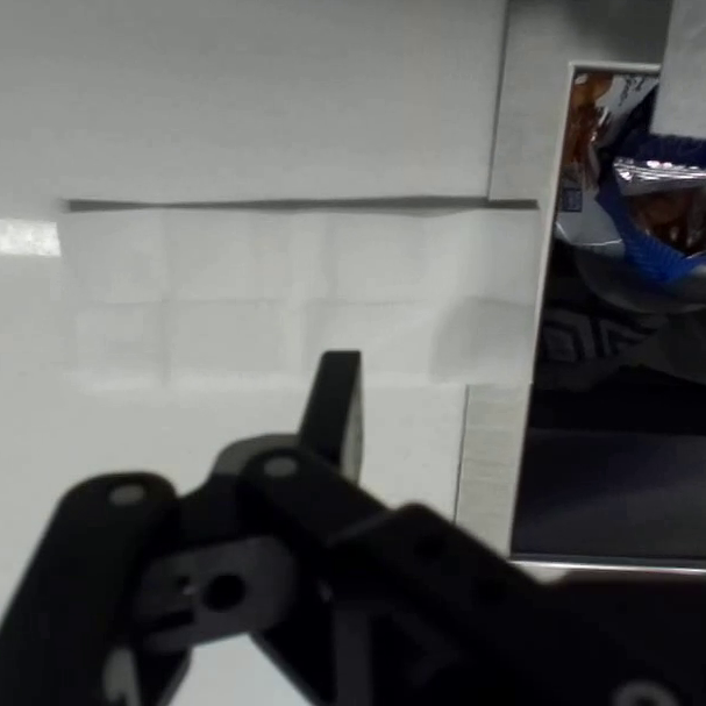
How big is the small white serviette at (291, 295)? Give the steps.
Real span ≈ 12.7 cm
Edge pixels: (73, 298), (536, 293)
Span in pixels = √((536 − 73)² + (298 − 293)²) = 463 px
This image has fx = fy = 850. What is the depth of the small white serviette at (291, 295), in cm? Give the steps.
Depth = focal length × real span / span in pixels = 850 × 12.7 / 463 = 23.3 cm
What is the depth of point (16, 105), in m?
0.213
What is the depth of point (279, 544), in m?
0.109
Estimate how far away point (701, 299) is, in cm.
43.3
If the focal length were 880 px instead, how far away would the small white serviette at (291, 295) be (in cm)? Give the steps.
Depth = focal length × real span / span in pixels = 880 × 12.7 / 463 = 24.1 cm
